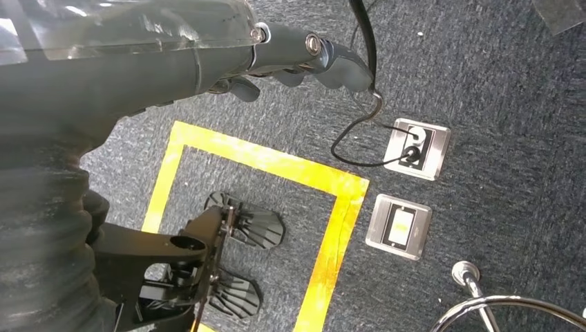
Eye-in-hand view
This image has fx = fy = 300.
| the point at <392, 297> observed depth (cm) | 63.4 |
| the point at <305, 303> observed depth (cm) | 69.9 |
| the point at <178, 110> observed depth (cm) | 89.3 |
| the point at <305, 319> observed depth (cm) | 69.6 |
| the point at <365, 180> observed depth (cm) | 67.7 |
